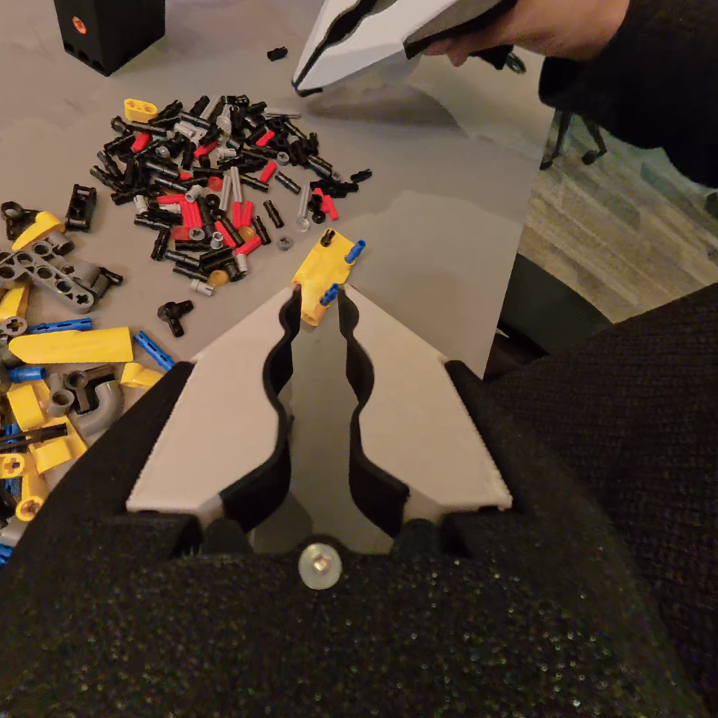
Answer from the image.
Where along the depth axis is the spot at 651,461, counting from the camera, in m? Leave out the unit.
0.171
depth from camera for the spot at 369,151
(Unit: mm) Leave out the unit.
250
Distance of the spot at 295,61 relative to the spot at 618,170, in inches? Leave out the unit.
97.4
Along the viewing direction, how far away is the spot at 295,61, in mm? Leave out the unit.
245
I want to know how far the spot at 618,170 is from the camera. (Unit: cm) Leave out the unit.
209.1
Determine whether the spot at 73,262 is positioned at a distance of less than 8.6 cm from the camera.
No.
